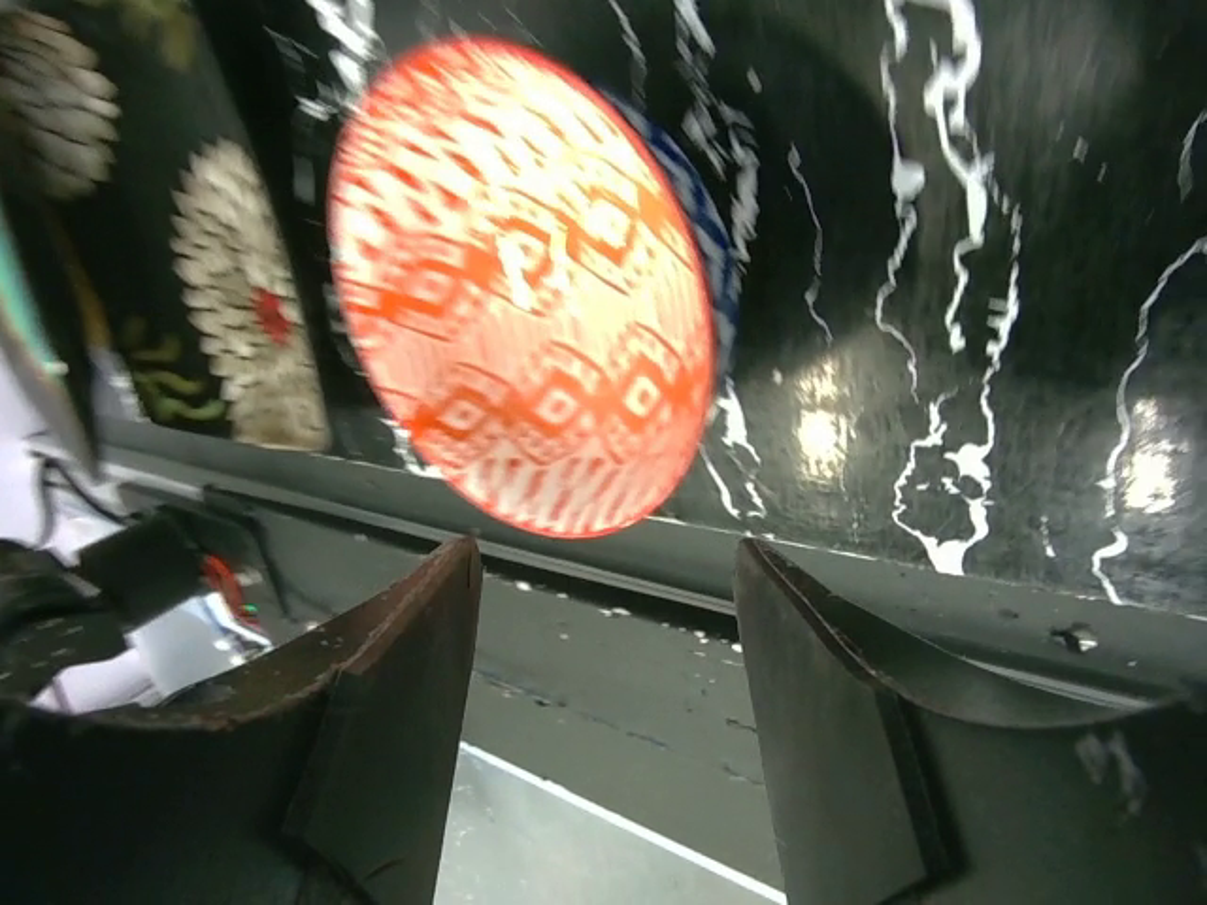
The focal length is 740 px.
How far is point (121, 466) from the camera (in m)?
0.56
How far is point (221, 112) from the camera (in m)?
0.28
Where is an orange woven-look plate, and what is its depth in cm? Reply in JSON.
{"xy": [521, 283], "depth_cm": 22.3}
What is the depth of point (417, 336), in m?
0.22
